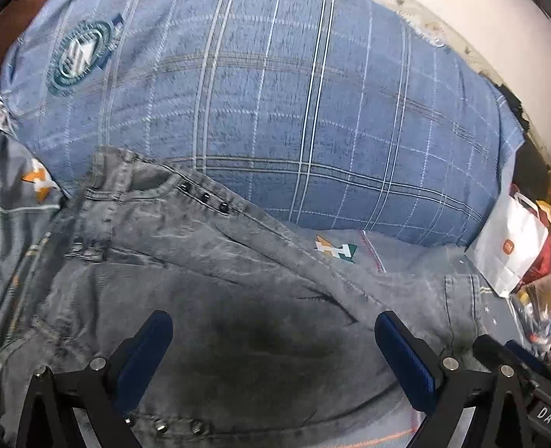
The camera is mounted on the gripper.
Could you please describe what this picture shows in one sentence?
A rumpled grey-blue cloth with patterned edging lies in front of a large blue cushion-like shape decorated with rows of pale motifs, with two dark rounded gripper tips at the bottom edge.

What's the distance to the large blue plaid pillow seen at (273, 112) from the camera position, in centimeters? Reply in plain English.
The large blue plaid pillow seen at (273, 112) sits about 31.9 cm away.

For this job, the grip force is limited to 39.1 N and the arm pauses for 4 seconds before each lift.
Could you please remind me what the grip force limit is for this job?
39.1 N

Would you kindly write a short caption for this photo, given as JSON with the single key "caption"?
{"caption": "Crumpled patterned fabric seen from a gripper's camera"}

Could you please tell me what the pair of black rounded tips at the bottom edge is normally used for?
Grasping and holding objects

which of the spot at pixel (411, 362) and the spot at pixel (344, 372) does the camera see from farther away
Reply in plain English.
The spot at pixel (344, 372), I'd say.

